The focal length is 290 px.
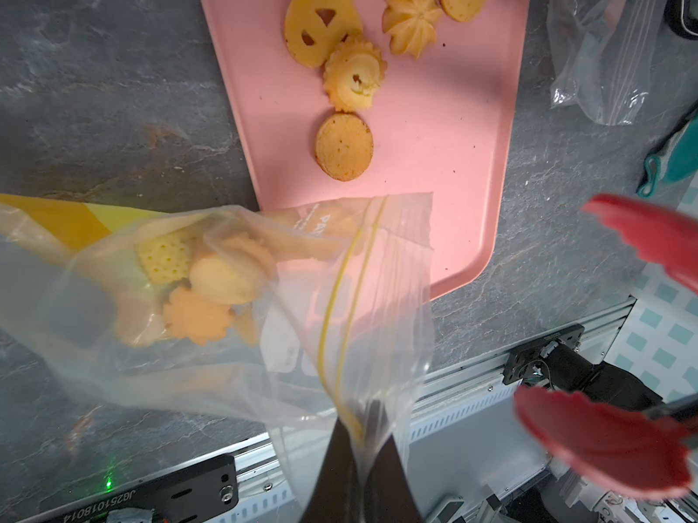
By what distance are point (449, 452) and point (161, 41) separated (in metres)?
0.62

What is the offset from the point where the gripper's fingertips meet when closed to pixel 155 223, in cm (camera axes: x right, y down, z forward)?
(-11.1, -6.8, 7.1)

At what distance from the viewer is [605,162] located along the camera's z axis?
1.168ft

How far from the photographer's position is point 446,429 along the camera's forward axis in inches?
18.47

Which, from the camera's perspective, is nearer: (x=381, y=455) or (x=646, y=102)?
(x=381, y=455)

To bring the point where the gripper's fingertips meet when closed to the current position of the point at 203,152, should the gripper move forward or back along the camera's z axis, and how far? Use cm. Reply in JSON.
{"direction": "forward", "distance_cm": 7.7}

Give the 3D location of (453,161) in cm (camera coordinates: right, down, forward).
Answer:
(9.1, -8.2, 24.8)

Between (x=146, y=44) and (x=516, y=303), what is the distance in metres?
0.45

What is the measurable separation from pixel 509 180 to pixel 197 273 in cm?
29.2

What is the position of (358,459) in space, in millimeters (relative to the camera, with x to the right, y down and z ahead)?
(3, 44, 71)

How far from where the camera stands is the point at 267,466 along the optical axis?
1.047 feet

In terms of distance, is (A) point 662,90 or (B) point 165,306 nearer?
(B) point 165,306

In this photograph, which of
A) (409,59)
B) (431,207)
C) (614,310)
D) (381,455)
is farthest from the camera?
(614,310)

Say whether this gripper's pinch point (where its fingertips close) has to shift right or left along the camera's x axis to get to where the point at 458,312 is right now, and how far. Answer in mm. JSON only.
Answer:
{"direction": "right", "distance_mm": 130}

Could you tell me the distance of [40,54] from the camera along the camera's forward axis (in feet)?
0.43

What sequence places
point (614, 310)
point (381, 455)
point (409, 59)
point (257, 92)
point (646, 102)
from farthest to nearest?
1. point (614, 310)
2. point (646, 102)
3. point (409, 59)
4. point (257, 92)
5. point (381, 455)

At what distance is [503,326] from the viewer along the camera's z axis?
1.357 feet

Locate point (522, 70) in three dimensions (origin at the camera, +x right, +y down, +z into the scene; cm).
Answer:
(15.1, -15.5, 24.3)

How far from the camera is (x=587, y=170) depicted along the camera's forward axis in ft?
1.13

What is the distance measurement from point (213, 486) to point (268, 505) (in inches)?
3.33

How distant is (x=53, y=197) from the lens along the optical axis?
0.508ft

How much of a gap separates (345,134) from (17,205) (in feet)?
0.57

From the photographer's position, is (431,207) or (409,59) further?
(431,207)

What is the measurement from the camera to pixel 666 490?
87 mm

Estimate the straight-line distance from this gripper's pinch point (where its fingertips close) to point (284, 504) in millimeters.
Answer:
353

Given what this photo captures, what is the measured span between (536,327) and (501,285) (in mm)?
160

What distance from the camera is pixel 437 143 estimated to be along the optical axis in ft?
0.77
